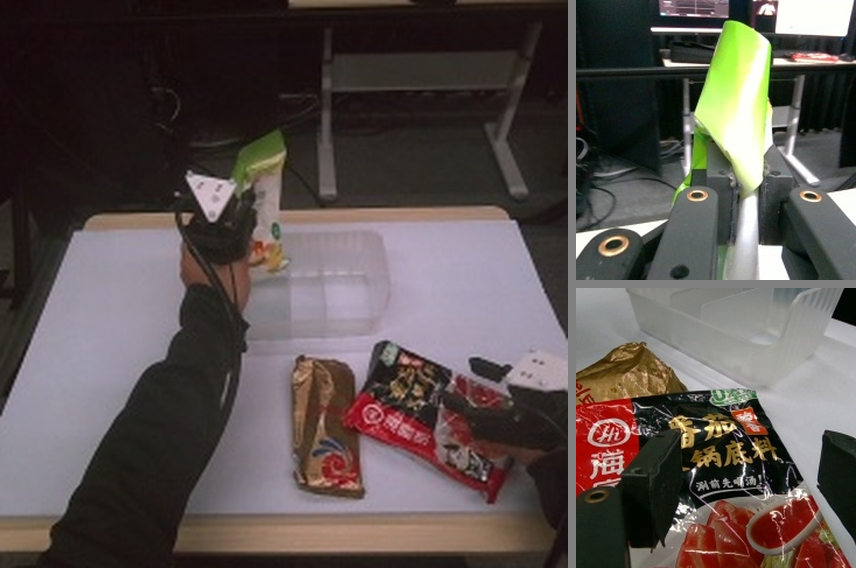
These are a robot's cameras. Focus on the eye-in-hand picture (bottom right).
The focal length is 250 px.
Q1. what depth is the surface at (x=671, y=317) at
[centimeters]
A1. About 28.0 cm

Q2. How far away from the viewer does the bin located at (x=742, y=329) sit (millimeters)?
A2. About 324 mm

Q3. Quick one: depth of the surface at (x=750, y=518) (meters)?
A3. About 0.134 m

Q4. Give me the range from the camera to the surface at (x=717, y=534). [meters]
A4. About 0.125 m

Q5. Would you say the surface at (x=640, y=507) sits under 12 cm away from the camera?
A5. Yes

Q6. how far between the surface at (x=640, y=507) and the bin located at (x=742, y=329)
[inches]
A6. About 11.8 in

